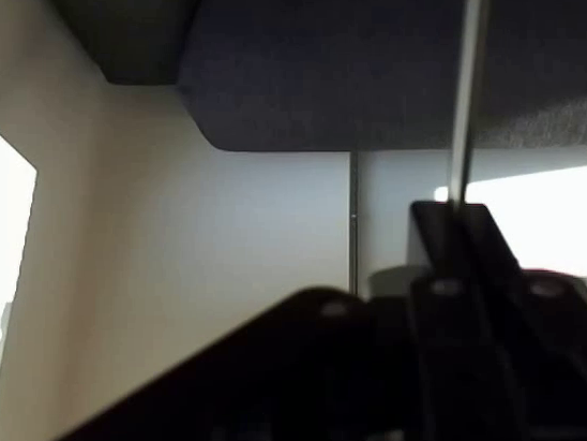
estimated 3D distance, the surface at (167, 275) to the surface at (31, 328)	0.3 metres
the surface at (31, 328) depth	1.5 metres
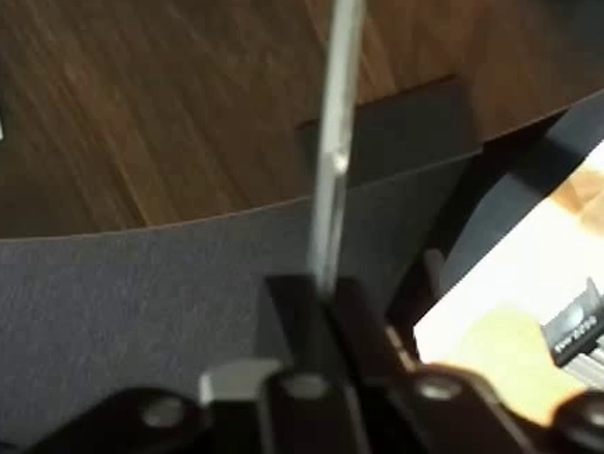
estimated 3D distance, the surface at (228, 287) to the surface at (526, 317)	0.6 metres
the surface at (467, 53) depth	0.3 metres
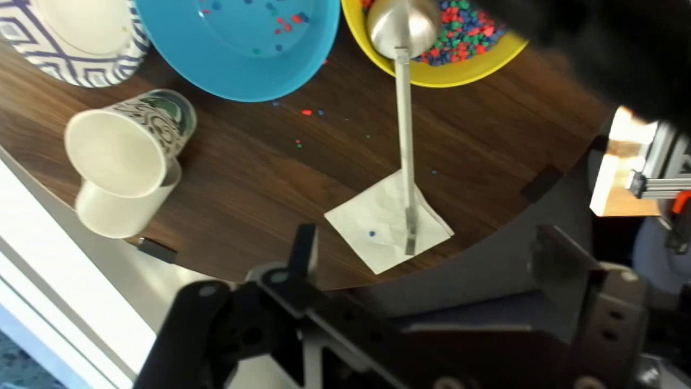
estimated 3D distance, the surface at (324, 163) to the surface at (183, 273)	0.8 metres
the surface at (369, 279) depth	0.6 metres
